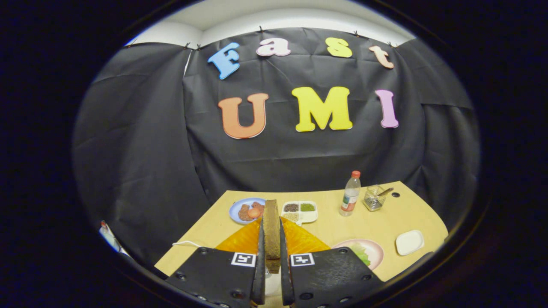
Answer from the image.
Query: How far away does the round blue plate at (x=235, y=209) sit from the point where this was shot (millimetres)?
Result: 601
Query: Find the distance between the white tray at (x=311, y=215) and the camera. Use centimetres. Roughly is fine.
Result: 54
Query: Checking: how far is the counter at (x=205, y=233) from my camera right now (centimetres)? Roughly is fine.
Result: 43
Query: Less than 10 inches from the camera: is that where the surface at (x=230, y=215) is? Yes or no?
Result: no
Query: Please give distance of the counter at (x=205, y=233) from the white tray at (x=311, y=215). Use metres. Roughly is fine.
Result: 0.47
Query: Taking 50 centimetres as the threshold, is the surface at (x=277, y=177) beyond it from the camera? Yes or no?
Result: yes
